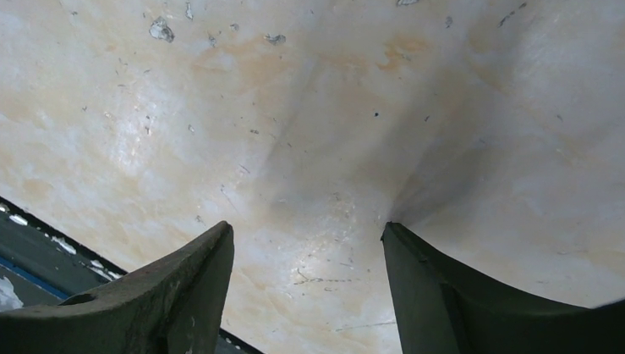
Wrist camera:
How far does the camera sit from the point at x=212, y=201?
Somewhere near 0.174 metres.
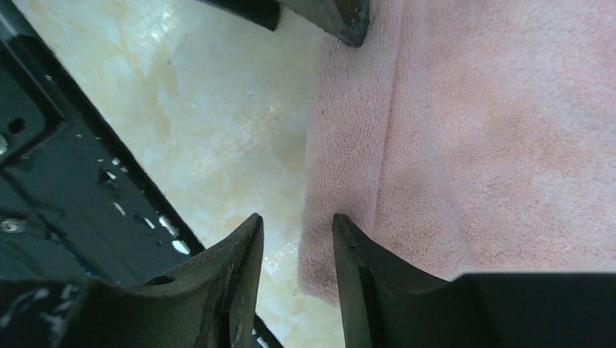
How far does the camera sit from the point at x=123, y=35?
Somewhere near 0.168 metres.
